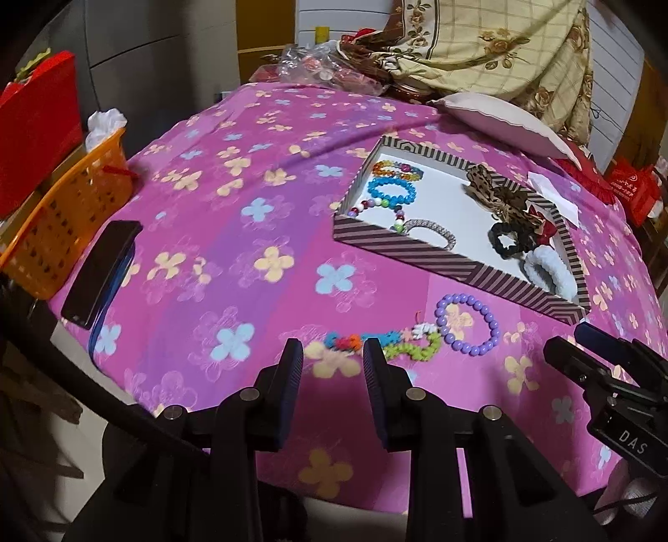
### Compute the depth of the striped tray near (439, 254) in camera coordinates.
230 mm

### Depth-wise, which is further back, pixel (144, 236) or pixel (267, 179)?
Pixel (267, 179)

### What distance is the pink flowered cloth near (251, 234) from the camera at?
272 mm

